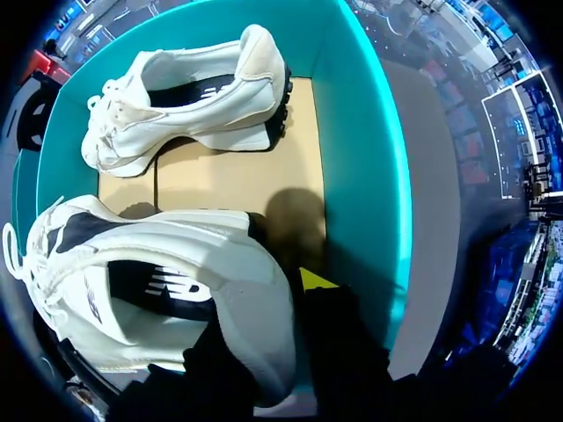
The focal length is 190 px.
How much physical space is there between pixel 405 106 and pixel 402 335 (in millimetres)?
395

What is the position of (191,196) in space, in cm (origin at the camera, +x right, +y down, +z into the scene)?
(-11.1, -0.7, 20.1)

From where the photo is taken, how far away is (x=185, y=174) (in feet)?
0.659

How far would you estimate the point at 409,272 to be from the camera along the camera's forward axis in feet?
0.248

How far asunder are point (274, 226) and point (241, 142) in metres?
0.097

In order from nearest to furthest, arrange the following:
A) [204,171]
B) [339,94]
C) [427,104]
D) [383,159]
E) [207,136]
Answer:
[383,159] < [339,94] < [207,136] < [204,171] < [427,104]

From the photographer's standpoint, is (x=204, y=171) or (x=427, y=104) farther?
(x=427, y=104)

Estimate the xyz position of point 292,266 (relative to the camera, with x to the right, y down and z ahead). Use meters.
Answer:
(0.008, 0.073, 0.204)

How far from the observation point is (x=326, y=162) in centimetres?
19.2

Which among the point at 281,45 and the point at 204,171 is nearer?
the point at 281,45

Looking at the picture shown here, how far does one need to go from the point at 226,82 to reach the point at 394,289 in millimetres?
223

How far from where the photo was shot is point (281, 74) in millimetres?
120

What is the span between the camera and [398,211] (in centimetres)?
7.8

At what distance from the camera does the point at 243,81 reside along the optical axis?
0.345ft

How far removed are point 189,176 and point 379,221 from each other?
0.664ft

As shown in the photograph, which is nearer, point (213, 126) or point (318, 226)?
point (213, 126)

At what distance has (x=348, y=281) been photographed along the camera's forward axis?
0.142 metres

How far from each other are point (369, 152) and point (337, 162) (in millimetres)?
60

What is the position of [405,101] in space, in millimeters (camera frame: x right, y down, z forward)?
(198, -167, 229)

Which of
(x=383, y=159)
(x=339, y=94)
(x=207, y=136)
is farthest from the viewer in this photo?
(x=207, y=136)

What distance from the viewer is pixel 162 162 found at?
0.655ft

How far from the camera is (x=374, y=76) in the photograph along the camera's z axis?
3.08 inches

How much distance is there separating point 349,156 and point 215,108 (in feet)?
0.344
